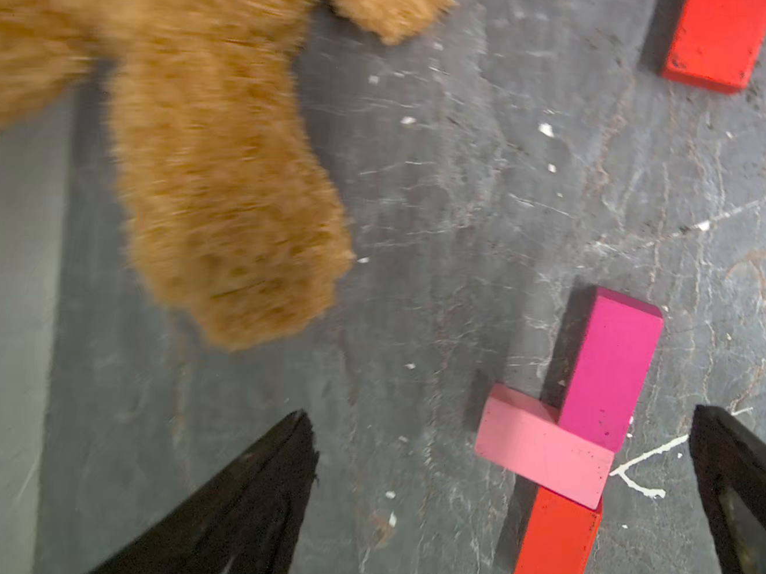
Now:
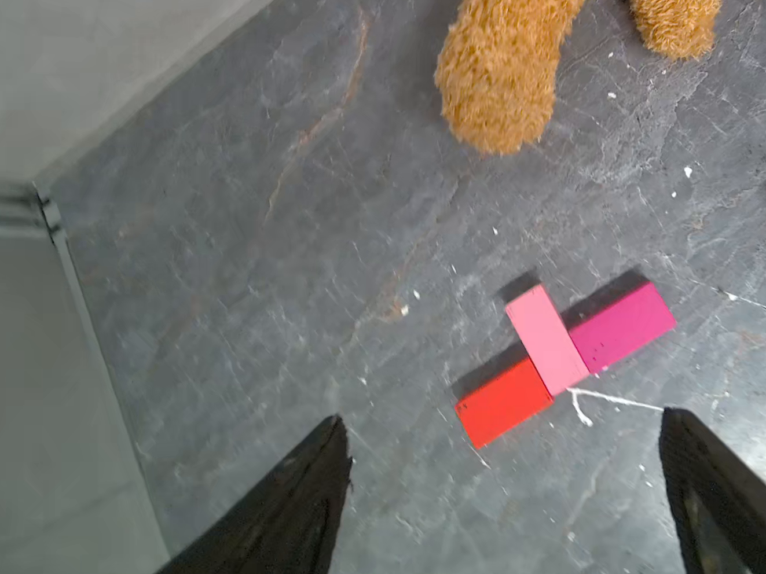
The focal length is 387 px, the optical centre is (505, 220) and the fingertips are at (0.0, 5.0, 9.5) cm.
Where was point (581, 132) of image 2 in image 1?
[409, 188]
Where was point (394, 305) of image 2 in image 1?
[379, 523]
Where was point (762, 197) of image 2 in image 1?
[646, 84]
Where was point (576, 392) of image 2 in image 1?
[622, 470]
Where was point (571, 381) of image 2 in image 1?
[603, 473]
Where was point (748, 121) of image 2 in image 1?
[565, 15]
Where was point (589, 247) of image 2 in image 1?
[512, 303]
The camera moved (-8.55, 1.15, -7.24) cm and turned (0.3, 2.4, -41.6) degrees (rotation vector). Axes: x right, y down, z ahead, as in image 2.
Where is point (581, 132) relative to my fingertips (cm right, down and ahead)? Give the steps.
Same point in image 1: (409, 188)
Lens distortion: small
Corrected for the turn = (409, 188) rotated by (-0.3, -2.4, 41.6) degrees = (438, 128)
Parallax in x = 438 - 581 = -143 px
Pixels from centre = 438 - 505 = -67 px
Depth = (focal length * move right - pixels from centre * move ahead) / parallax = (387 * (-8.55) - (-67) * (-7.24)) / (-143) = (-3308.85 - 485.08) / (-143) = -3793.93 / (-143) = 26.5 cm
Right of the camera ~ 5.2 cm
Down from the camera ~ -5.7 cm
Offset = (right, down, depth) - fingertips = (5.2, -5.7, 26.5) - (0.0, 5.0, 9.5) = (5.2, -10.7, 17.0) cm
Would closing now pinch that exact spot? no
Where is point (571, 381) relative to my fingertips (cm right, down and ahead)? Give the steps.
Same point in image 1: (603, 473)
Lens distortion: small
Corrected for the turn = (603, 473) rotated by (-0.3, -2.4, 41.6) degrees = (394, 472)
Parallax in x = 394 - 571 = -177 px
Pixels from centre = 394 - 505 = -111 px
Depth = (focal length * move right - pixels from centre * move ahead) / parallax = (387 * (-8.55) - (-111) * (-7.24)) / (-177) = (-3308.85 - 803.64) / (-177) = -4112.49 / (-177) = 23.2 cm
Right of the camera ~ 4.0 cm
Down from the camera ~ 9.0 cm
Offset = (right, down, depth) - fingertips = (4.0, 9.0, 23.2) - (0.0, 5.0, 9.5) = (4.0, 4.0, 13.7) cm
Would closing now pinch that exact spot? no
